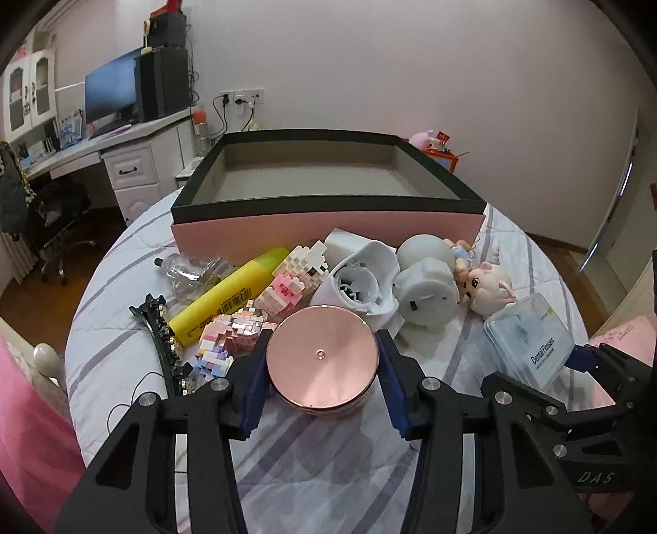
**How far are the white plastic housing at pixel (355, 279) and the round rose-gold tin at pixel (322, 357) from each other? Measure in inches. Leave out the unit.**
2.8

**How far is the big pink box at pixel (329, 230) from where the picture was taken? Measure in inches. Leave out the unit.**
7.7

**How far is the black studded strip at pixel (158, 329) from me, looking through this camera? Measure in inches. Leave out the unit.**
5.4

